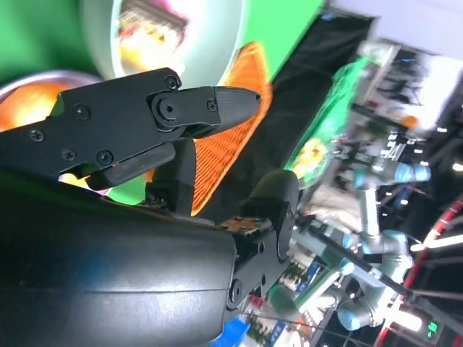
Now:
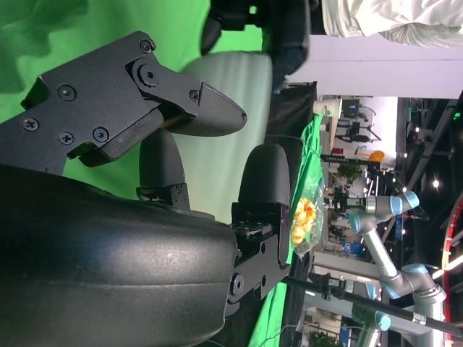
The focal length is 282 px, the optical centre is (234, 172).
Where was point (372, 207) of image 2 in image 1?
[378, 168]
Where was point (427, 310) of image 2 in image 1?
[389, 270]
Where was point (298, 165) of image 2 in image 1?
[319, 105]
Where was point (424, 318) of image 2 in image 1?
[380, 274]
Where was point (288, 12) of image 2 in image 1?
out of view
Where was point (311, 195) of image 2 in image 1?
[323, 138]
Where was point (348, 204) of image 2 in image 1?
[356, 158]
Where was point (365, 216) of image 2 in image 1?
[369, 175]
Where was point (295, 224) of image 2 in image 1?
[297, 162]
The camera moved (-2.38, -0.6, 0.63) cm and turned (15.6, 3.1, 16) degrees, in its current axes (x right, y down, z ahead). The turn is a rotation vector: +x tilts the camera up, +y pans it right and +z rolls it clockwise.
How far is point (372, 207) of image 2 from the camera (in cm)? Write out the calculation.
Same point in image 1: (378, 168)
Lens distortion: small
With the camera's turn undone = (378, 168) rotated by (-15.6, -3.1, -16) degrees = (365, 207)
Parallax in x = 365 - 372 = -7 px, too small to triangulate
Depth by eye ≈ 111.3 cm
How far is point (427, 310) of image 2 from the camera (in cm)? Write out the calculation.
Same point in image 1: (389, 270)
Lens distortion: small
With the camera's turn undone = (389, 270) rotated by (-15.6, -3.1, -16) degrees = (420, 309)
Parallax in x = 420 - 427 = -7 px, too small to triangulate
Depth by eye ≈ 132.2 cm
